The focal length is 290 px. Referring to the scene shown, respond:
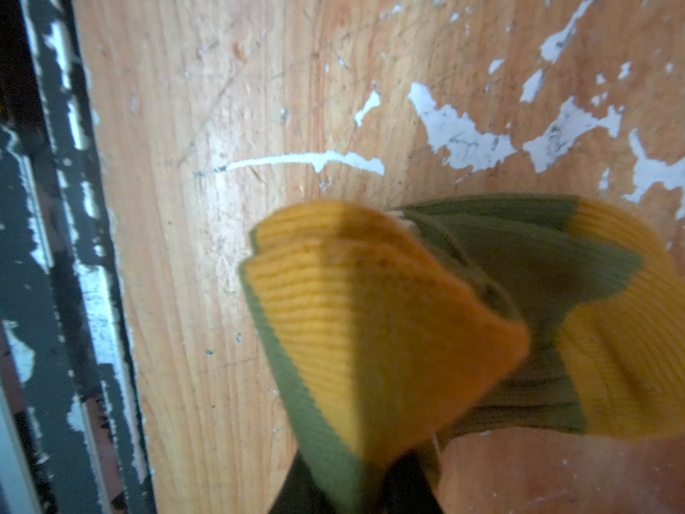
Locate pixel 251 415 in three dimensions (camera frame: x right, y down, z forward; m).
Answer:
(-0.036, 0.059, 0.118)

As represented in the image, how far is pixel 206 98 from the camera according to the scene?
0.283 ft

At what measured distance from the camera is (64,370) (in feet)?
0.379

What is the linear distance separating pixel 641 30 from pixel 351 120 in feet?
0.303

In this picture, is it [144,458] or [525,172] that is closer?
[525,172]

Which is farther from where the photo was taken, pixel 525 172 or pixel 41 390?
pixel 41 390

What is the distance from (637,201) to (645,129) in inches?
0.88

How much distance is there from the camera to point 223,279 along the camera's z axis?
102 mm

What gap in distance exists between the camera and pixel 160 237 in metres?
0.098

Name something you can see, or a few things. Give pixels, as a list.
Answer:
- olive green sock [397,321]

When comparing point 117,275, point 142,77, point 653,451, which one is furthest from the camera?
point 653,451

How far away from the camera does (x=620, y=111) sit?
88mm

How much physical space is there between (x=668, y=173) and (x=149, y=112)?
0.171 m

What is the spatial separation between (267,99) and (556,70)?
90mm

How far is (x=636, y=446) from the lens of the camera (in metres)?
0.127

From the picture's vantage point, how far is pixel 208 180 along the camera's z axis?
9.3 cm

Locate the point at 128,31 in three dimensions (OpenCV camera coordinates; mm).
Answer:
(-60, -59, 81)

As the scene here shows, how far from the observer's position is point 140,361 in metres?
0.110
